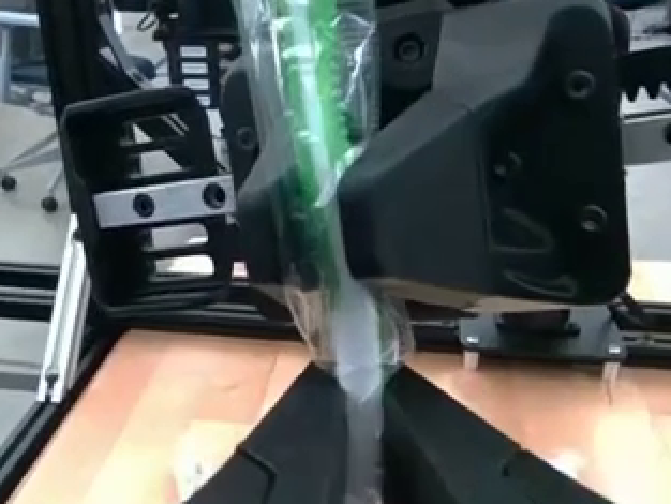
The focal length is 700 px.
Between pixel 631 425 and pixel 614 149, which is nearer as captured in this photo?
pixel 614 149

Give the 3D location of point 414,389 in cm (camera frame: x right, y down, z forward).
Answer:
(1.0, 1.8, 9.3)

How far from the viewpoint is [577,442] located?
1.584ft

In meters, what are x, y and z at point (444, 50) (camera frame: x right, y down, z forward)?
(0.021, -0.038, 0.135)

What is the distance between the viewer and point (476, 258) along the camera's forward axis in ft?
0.347

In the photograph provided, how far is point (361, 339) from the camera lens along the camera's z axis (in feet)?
0.307

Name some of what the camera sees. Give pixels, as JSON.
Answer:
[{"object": "clear wrapper", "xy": [307, 129]}]

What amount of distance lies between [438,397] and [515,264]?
3.9cm

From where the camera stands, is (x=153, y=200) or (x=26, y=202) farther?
(x=26, y=202)

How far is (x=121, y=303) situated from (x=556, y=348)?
43.6cm

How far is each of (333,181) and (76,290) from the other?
498 millimetres

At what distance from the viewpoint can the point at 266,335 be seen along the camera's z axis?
1.949 feet

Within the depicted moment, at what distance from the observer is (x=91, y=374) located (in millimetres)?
547

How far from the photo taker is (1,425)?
1689mm

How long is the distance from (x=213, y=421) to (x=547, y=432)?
9.36 inches

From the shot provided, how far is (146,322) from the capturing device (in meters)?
0.601

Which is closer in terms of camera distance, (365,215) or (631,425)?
(365,215)

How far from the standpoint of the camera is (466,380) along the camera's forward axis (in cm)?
54.6
